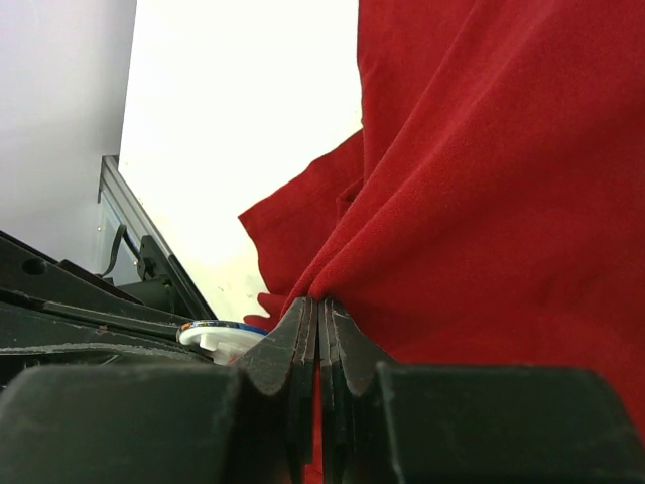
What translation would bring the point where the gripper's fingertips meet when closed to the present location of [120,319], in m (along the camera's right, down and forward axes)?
(-0.075, 0.012, 0.004)

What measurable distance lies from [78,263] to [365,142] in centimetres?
70.7

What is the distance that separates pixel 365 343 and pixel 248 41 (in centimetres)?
31.9

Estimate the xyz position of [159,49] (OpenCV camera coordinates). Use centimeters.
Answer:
(-18.8, -22.3, 46.1)

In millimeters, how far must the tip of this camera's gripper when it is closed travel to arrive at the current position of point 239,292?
258

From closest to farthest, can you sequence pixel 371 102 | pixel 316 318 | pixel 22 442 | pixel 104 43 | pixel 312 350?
1. pixel 22 442
2. pixel 312 350
3. pixel 316 318
4. pixel 371 102
5. pixel 104 43

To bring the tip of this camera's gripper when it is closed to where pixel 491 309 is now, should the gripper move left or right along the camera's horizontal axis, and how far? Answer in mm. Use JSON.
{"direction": "right", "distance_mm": 79}

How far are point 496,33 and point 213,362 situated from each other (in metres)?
0.179

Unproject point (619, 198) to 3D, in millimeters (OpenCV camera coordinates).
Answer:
(113, -16, 148)

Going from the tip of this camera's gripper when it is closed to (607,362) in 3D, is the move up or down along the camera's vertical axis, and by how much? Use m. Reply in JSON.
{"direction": "down", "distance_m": 0.033}

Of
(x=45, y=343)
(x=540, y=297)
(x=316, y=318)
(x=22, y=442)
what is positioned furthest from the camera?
(x=540, y=297)

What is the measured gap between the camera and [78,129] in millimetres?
586

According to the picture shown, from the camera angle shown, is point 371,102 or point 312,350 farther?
point 371,102

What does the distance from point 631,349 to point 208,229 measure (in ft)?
1.199

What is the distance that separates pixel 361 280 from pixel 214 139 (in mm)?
298

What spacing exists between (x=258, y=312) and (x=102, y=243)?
0.470 meters

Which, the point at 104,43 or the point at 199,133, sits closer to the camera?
the point at 199,133

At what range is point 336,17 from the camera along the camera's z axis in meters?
0.266

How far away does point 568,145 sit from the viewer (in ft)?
0.465

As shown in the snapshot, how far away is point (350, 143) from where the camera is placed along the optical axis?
24.4 centimetres

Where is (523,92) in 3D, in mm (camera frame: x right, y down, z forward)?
(72, -53, 140)

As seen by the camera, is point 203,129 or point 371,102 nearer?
point 371,102

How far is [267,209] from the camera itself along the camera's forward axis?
28.5cm

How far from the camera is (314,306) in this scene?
128 mm

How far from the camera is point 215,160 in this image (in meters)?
0.398

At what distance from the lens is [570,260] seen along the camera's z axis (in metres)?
0.160

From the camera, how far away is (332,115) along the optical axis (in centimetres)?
27.9
